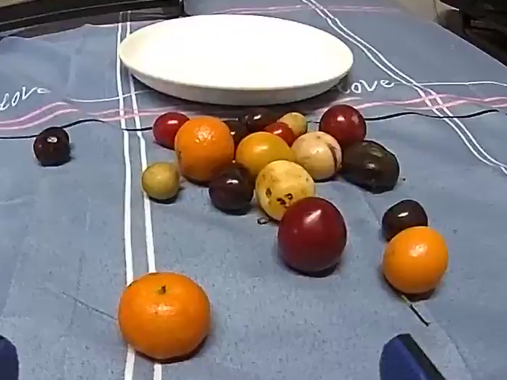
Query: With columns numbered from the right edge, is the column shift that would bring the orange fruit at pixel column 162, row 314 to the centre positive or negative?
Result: Negative.
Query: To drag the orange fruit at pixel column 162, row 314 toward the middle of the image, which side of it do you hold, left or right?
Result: Right.
